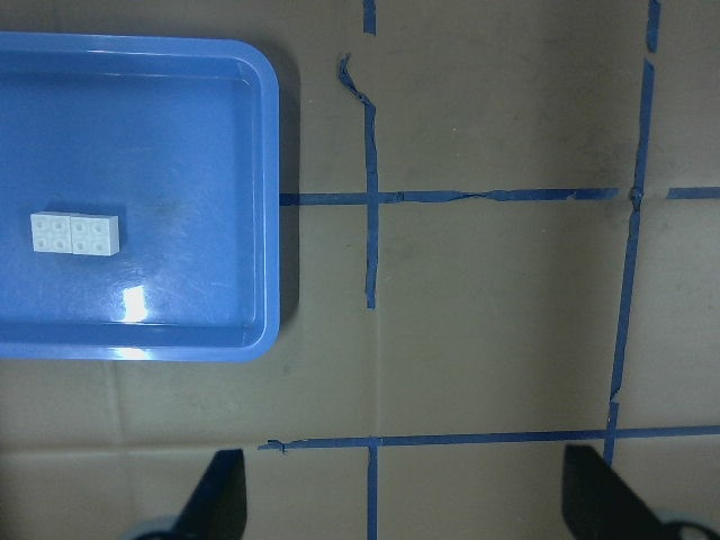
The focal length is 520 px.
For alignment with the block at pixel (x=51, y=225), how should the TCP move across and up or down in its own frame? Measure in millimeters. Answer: Move the gripper 276 millimeters to the left and 70 millimeters up.
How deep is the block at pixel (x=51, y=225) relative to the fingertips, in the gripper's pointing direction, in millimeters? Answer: Roughly 286 millimeters.
